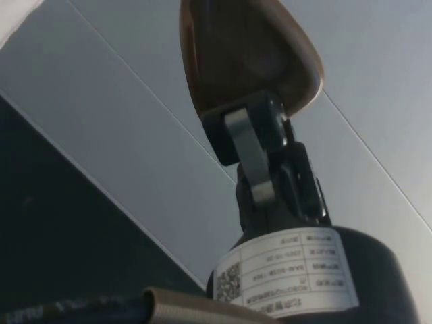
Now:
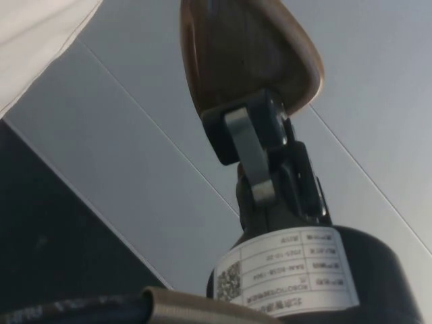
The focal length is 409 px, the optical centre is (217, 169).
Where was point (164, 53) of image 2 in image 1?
[144, 19]
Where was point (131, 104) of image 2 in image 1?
[111, 74]
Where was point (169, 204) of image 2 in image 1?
[155, 175]
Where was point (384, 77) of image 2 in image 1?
[372, 42]
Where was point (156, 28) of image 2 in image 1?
out of view
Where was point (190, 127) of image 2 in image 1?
[174, 97]
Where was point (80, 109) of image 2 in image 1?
[58, 80]
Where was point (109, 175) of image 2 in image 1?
[92, 147]
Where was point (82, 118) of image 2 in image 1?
[60, 89]
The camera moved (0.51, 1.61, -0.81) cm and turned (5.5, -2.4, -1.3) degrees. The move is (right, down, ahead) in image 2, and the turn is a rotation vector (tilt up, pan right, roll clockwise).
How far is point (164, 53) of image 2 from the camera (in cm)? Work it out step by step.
Same point in image 1: (144, 19)
Lens distortion: small
Corrected for the turn = (144, 19) rotated by (-5.5, 2.4, 1.3) degrees = (166, 62)
Parallax in y = 62 − 53 = 9 px, too small to triangulate
Estimated depth ≈ 62.2 cm
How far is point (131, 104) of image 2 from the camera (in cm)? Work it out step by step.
Same point in image 1: (111, 74)
Lens distortion: small
Corrected for the turn = (111, 74) rotated by (-5.5, 2.4, 1.3) degrees = (132, 113)
Parallax in y = 113 − 104 = 9 px, too small to triangulate
Estimated depth ≈ 65.8 cm
